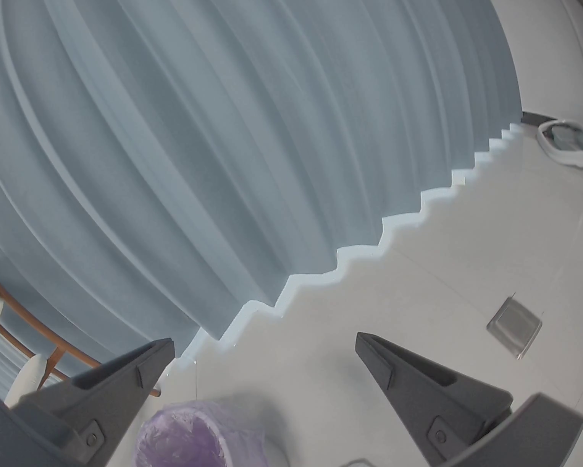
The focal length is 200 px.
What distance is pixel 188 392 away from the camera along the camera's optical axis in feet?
1.560

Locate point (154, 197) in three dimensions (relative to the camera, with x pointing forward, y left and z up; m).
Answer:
(0.418, 0.338, 0.096)

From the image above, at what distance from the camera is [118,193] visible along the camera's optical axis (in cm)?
34.4

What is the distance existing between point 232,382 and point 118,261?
48.5 cm

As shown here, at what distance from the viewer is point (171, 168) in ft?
1.192

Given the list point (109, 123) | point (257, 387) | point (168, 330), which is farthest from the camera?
point (168, 330)

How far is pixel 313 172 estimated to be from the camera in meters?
0.485

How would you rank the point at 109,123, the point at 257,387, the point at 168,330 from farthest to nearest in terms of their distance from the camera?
the point at 168,330 → the point at 257,387 → the point at 109,123

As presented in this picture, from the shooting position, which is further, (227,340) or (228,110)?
(227,340)

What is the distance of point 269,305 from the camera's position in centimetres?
62.5

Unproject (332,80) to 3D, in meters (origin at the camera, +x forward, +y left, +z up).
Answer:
(0.393, -0.103, 0.353)

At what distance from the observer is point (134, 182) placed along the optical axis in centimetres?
37.8

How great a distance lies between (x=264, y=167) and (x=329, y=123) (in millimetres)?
191

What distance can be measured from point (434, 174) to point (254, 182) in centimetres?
63.0

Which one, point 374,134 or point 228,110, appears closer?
point 228,110

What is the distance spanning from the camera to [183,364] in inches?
22.69

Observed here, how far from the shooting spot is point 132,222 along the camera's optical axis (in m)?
0.371

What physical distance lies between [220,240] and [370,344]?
45.2 cm

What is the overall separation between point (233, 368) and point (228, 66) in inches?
30.77

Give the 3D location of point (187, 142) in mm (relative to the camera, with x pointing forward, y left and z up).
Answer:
(367, 218, 199)

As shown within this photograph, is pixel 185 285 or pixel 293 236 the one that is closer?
pixel 185 285

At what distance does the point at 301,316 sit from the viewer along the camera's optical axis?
563 millimetres

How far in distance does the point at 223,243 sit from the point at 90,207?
0.332 meters
